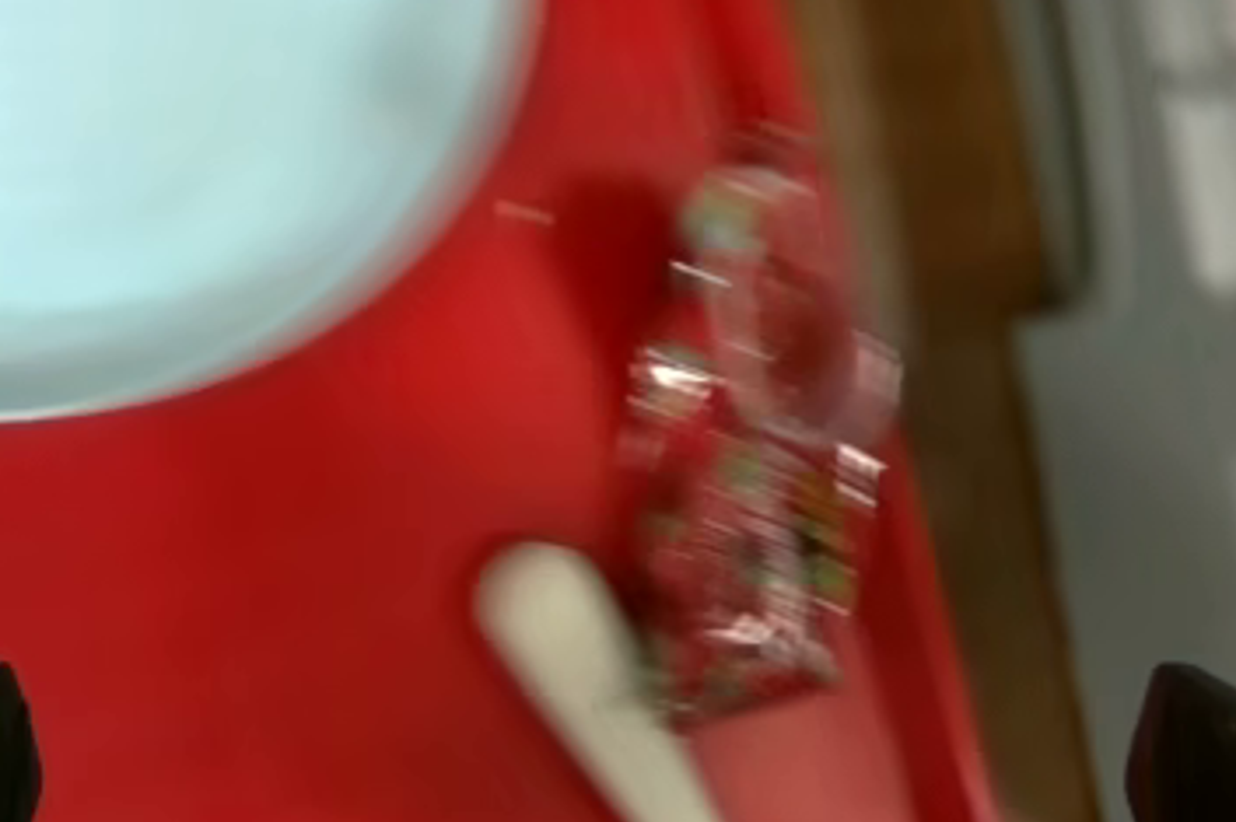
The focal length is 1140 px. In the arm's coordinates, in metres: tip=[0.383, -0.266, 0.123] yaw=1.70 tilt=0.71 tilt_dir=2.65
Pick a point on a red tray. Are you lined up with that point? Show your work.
Red tray: at (208, 550)
Spot straight below the gripper: (275, 563)
Gap right in the picture ≈ -0.012 m
Gap up in the picture ≈ 0.003 m
Picture right, in the arm's axes = (cos(yaw), sin(yaw)) = (cos(1.70), sin(1.70)) = (-0.129, 0.992)
Picture up, in the arm's axes = (-sin(yaw), cos(yaw)) = (-0.992, -0.129)
Move = gap right × picture right + gap up × picture up = -0.012 × (-0.129, 0.992) + 0.003 × (-0.992, -0.129) = (-0.001, -0.012) m
Goal = tip + move = (0.383, -0.266) + (-0.001, -0.012) = (0.382, -0.278) m
Length of the move = √((-0.001)² + (-0.012)²) = 0.012 m
Lined up (within 0.02 m)? 0.012 < 0.02, so yes
